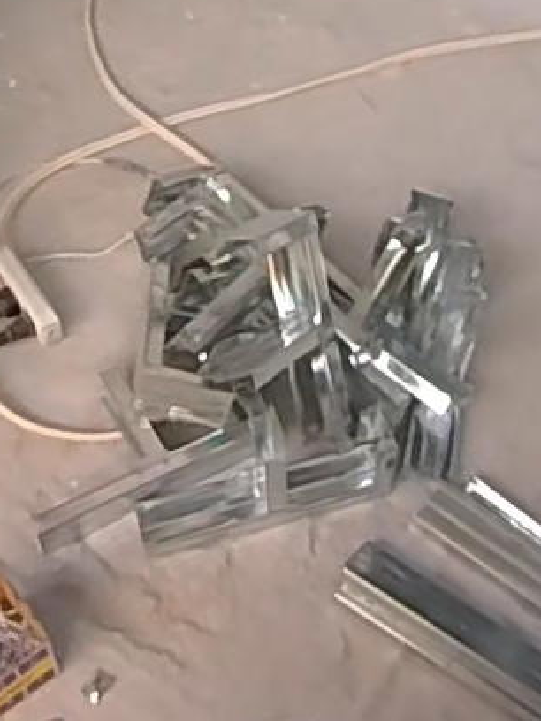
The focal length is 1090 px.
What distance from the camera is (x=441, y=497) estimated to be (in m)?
1.019

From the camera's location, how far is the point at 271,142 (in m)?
1.297

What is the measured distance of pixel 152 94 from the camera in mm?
1313

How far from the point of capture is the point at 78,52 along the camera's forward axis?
1348 mm

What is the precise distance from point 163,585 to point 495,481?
326 millimetres

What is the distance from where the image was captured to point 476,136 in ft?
4.229

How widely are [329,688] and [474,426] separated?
0.952ft

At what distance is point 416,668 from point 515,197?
0.564 meters

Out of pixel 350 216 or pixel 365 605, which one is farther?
pixel 350 216

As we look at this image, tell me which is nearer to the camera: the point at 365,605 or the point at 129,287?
the point at 365,605

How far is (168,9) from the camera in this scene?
4.593 feet

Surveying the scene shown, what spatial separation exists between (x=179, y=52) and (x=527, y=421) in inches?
25.43

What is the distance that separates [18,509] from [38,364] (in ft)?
0.512

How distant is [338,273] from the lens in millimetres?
1140

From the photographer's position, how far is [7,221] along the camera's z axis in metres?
1.202

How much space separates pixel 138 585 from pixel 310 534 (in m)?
0.160

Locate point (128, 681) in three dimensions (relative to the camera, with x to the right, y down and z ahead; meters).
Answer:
(-0.119, 0.269, 0.928)

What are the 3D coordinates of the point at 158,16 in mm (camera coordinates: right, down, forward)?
(-143, -440, 1392)

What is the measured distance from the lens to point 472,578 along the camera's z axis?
0.978m

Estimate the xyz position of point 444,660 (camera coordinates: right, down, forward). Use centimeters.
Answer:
(15.0, 25.6, 93.3)
